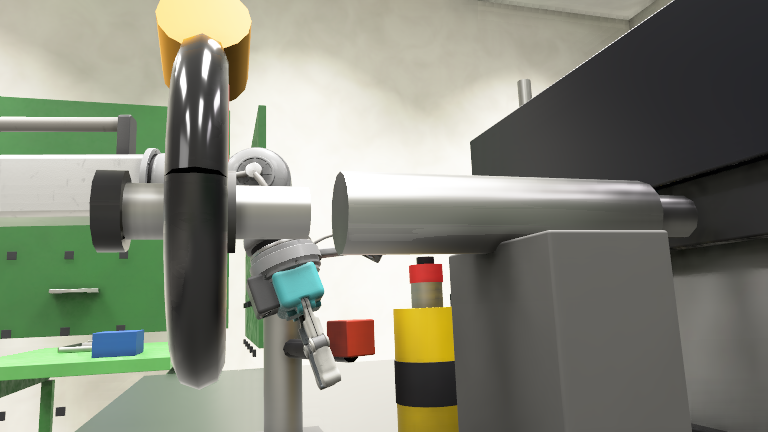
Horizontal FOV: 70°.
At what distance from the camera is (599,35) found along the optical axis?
18.082ft

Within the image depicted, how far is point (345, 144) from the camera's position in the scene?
14.987ft

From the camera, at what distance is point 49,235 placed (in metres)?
3.306

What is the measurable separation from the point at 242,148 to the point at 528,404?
423.0cm

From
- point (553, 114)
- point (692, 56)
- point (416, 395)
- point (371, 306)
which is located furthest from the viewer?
point (371, 306)

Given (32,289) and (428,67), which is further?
(428,67)

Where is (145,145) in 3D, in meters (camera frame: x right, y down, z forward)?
(-1.532, -0.453, 3.546)

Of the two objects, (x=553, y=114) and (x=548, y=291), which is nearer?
(x=548, y=291)

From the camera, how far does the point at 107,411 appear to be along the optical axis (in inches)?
33.57

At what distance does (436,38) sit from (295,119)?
152.9 cm

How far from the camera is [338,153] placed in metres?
4.538

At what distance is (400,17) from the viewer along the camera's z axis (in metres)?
4.914

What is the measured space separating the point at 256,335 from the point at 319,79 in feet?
9.533

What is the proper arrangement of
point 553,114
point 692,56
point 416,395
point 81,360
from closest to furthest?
point 692,56 → point 416,395 → point 553,114 → point 81,360

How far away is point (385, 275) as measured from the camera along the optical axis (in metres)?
4.475

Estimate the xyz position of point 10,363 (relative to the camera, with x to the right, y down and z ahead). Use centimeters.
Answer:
(-130.1, 51.4, 192.2)

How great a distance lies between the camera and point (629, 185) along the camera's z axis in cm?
38.3

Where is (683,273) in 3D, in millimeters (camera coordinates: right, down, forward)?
(250, 48, 460)

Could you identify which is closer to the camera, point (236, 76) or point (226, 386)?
point (236, 76)

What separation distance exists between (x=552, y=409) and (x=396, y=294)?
4.214 m

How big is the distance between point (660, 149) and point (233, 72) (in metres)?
0.332

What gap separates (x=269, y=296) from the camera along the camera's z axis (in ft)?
1.667

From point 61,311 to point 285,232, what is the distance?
3.512 meters
